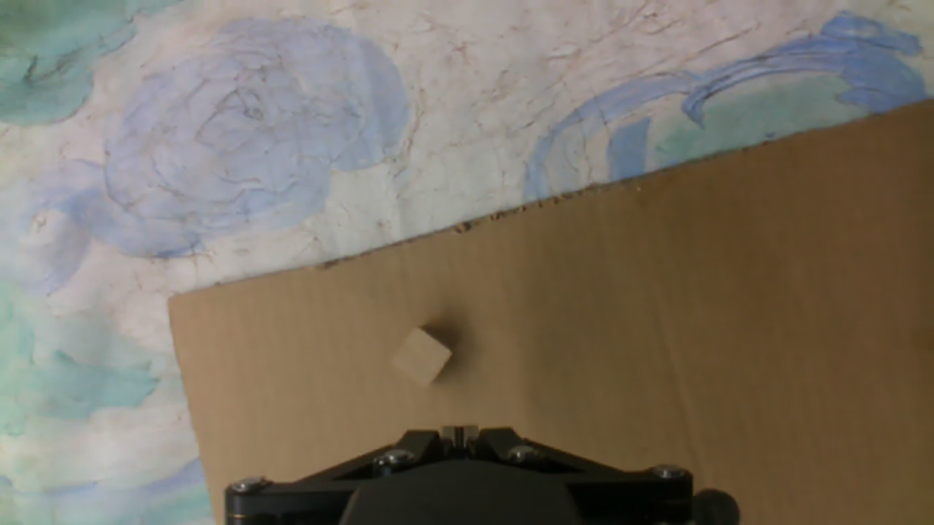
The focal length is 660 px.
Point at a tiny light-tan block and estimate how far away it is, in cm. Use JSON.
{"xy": [423, 356], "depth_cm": 29.4}
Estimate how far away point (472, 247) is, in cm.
31.4
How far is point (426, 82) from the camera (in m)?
0.319
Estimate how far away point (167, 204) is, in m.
0.324
